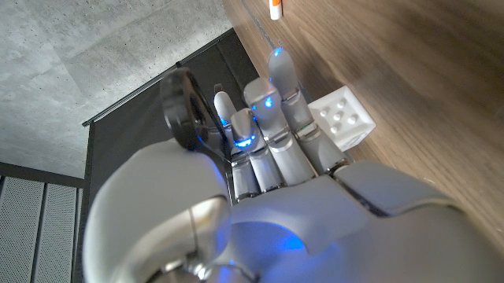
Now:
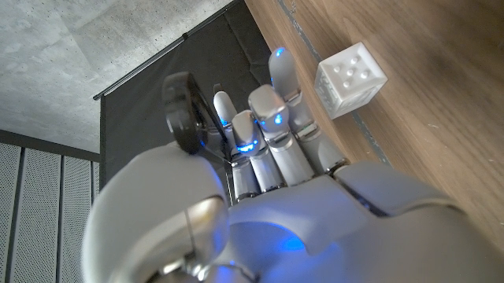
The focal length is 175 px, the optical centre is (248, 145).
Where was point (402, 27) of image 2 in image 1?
[386, 79]
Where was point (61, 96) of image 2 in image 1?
[49, 122]
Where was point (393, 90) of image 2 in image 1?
[382, 135]
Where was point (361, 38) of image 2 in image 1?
[346, 83]
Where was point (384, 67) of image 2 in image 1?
[372, 113]
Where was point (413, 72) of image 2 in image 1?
[402, 123]
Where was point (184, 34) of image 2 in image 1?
[177, 63]
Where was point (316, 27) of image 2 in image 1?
[303, 65]
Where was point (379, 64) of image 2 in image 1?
[366, 109]
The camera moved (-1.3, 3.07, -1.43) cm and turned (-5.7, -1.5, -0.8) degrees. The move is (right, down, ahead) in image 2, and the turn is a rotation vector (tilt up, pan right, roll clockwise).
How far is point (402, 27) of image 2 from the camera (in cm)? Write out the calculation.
Same point in image 1: (386, 79)
Lens distortion: small, but non-square pixels can throw off triangulation
Estimated depth ~ 15.4 cm
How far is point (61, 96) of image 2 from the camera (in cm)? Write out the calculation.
Same point in image 1: (49, 122)
Lens distortion: small
Corrected for the turn = (49, 122) rotated by (5.7, 1.5, 0.8) degrees = (56, 102)
Shift in y = 102 - 96 = 6 px, too small to triangulate
Estimated depth ~ 103.6 cm
